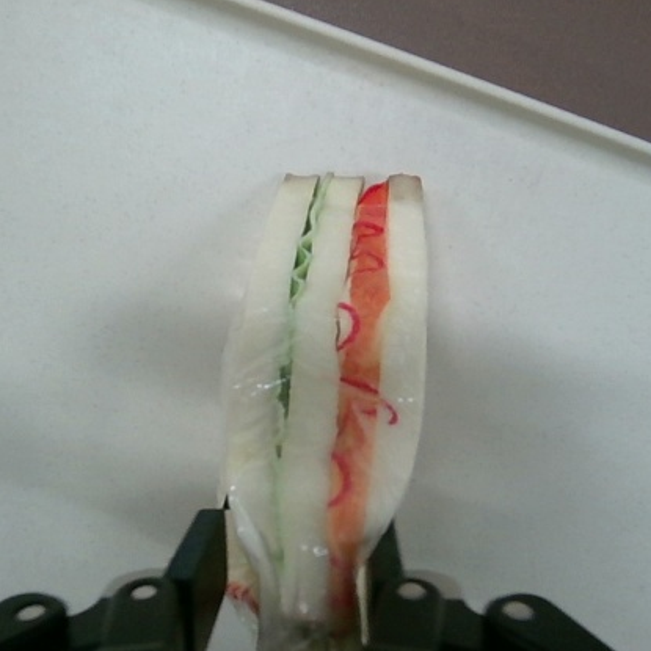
Prompt: how far to strafe and how far to raise or lower to aim at the sandwich @ column 325, row 383
Use cm. Digits only. Count right and down as positive.
Response: (0.8, -4.4)

Prompt: i need the depth for the sandwich @ column 325, row 383
Use cm. Digits only.
Response: 15.2

